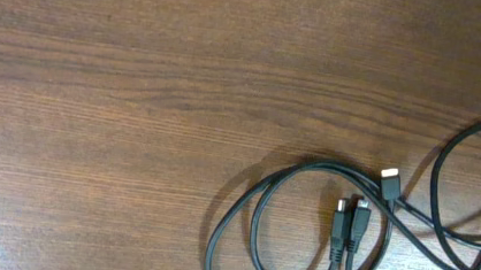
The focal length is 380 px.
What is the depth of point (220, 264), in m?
0.30
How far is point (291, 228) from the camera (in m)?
0.30
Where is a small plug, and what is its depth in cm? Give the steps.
Location: (361, 214)
Edge pixels: (353, 253), (365, 201)
Apparent size = √((365 − 353)² + (253 − 201)²) = 53 px
Actual size ≈ 4.4 cm
Distance from the camera = focal length × actual size ÷ apparent size = 380 × 4.4 ÷ 53 = 31.5 cm
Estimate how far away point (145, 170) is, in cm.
27.4
